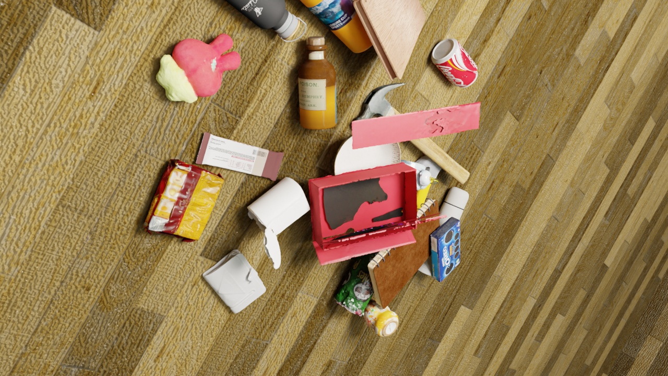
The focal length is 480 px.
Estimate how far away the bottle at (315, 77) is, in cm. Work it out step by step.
Opposite edges: (315, 36), (318, 129)
Real size ≈ 16.5 cm
Size in the image = √((318 - 315)² + (129 - 36)²) = 93 px
Depth = focal length · real size / size in the image = 480 · 16.5 / 93 = 85.2 cm
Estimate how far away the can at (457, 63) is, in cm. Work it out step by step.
Opposite edges: (437, 43), (472, 84)
Real size ≈ 11.5 cm
Size in the image = √((472 - 437)² + (84 - 43)²) = 54 px
Depth = focal length · real size / size in the image = 480 · 11.5 / 54 = 102.2 cm
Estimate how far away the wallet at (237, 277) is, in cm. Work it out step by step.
Opposite edges: (219, 260), (252, 301)
Real size ≈ 10.1 cm
Size in the image = √((252 - 219)² + (301 - 260)²) = 53 px
Depth = focal length · real size / size in the image = 480 · 10.1 / 53 = 91.5 cm
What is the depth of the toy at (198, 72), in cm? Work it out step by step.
Opposite edges: (159, 66), (239, 66)
Real size ≈ 12.4 cm
Size in the image = 239 - 159 = 80 px
Depth = focal length · real size / size in the image = 480 · 12.4 / 80 = 74.4 cm
